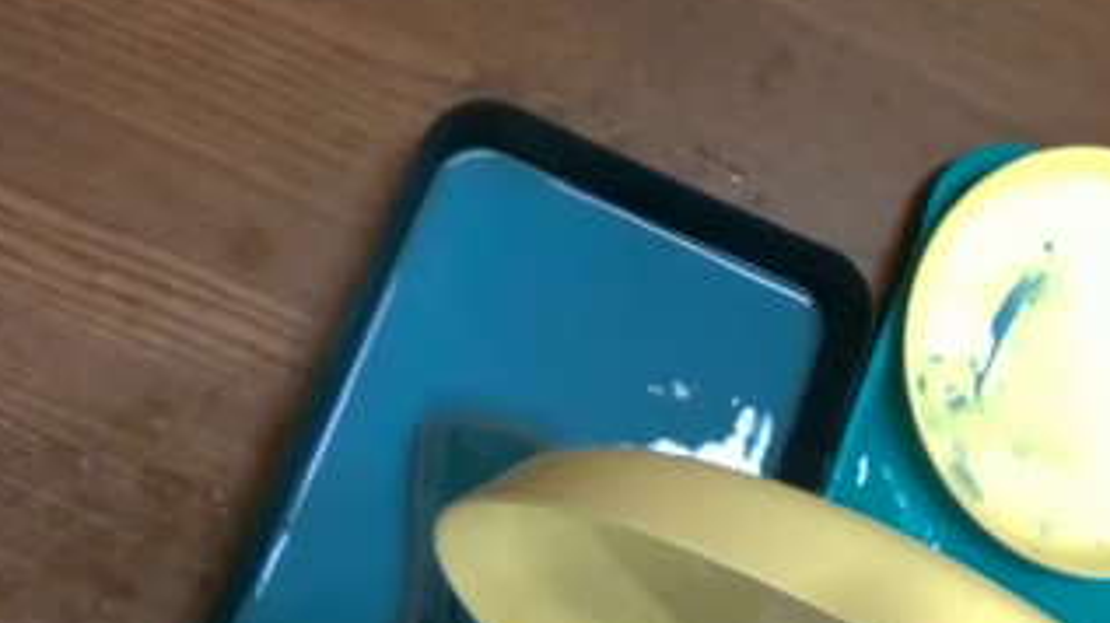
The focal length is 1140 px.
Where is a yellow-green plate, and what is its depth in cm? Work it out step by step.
Location: (1097, 337)
Endpoints: (1095, 148), (1095, 575)
Size in the image = 575 - 148 = 427 px
Actual size ≈ 18.9 cm
Distance = focal length × actual size / size in the image = 1140 × 18.9 / 427 = 50.5 cm
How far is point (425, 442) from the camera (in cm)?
42.8
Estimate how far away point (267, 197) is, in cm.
43.6
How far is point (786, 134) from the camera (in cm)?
50.5
